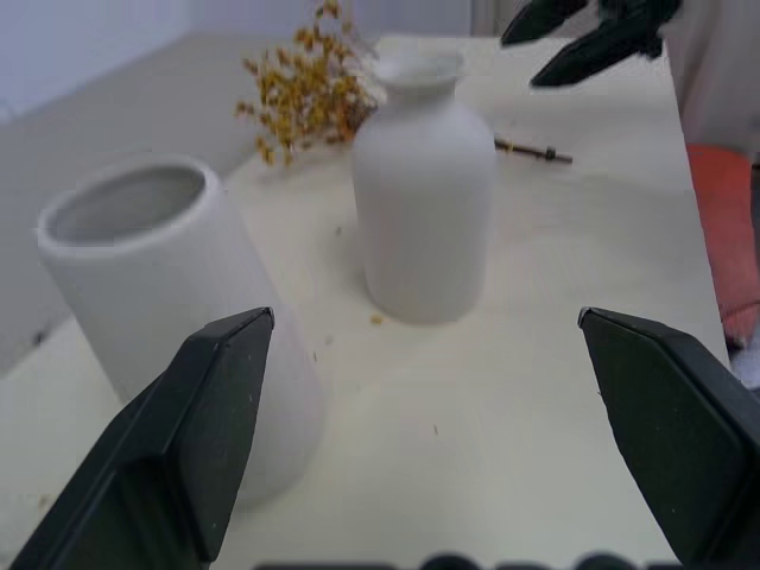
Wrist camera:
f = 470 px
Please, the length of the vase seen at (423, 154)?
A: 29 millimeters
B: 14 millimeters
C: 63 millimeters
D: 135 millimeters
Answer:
D
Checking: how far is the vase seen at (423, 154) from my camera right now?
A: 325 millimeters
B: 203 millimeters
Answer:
B
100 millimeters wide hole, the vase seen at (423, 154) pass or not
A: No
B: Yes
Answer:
B
